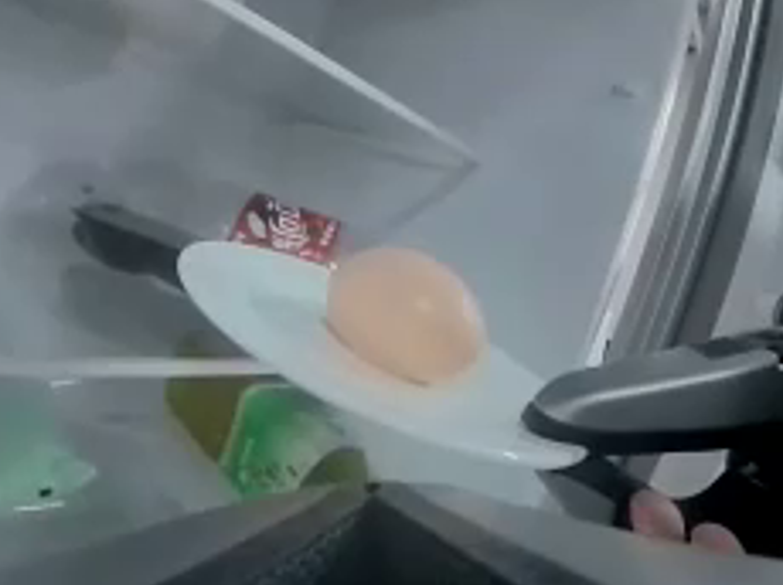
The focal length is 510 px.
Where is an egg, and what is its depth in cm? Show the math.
Location: (400, 311)
Edge pixels: (337, 267), (475, 360)
Span in pixels = √((475 − 337)² + (360 − 267)²) = 166 px
Actual span ≈ 5.5 cm
Distance = focal length × actual span / span in pixels = 510 × 5.5 / 166 = 16.9 cm
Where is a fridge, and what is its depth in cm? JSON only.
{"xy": [542, 62], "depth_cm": 43.7}
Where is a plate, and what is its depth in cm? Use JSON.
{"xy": [263, 297], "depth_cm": 16.9}
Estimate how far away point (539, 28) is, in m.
0.44
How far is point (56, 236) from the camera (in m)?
0.45
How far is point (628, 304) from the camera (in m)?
0.37
